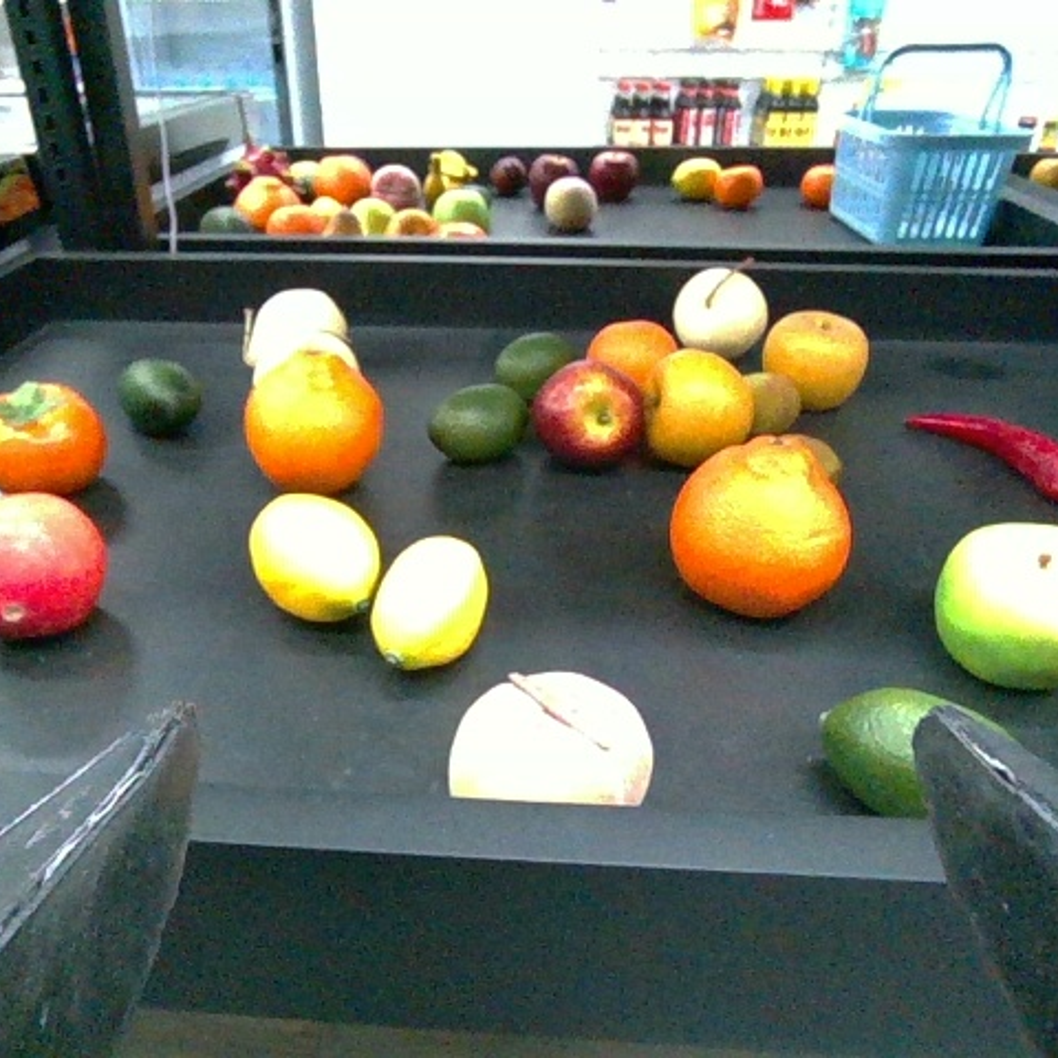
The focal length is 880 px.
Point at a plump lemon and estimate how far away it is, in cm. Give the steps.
Position in the image: (314, 558)
Opposite edges: (250, 558), (382, 558)
Size in pixels = 382 - 250 = 132 px
Actual size: about 7.5 cm
Distance from the camera = focal length * actual size / size in pixels = 880 * 7.5 / 132 = 50.0 cm
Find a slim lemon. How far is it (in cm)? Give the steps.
Position in the image: (430, 602)
Opposite edges: (378, 586), (484, 622)
Size in pixels = sqrt((484 - 378)^2 + (622 - 586)^2) = 112 px
Actual size: about 6.0 cm
Distance from the camera = focal length * actual size / size in pixels = 880 * 6.0 / 112 = 47.1 cm
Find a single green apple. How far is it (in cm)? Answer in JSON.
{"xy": [1030, 602], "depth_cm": 42.1}
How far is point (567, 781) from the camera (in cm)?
34.0
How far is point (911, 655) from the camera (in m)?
0.473
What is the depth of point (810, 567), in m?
0.474
